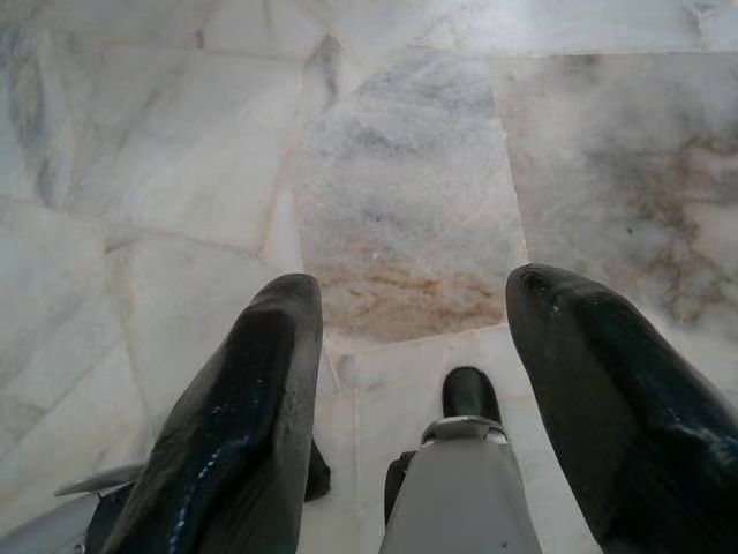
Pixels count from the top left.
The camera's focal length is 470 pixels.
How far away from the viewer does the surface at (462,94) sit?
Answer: 26.5 inches
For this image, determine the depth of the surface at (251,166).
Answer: 29.0 inches
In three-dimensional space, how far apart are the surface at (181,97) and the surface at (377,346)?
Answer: 21.5 inches
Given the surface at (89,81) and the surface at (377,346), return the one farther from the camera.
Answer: the surface at (89,81)
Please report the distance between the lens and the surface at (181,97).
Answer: 31.7 inches
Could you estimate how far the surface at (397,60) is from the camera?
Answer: 27.6 inches
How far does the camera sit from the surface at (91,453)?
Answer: 29.8 inches
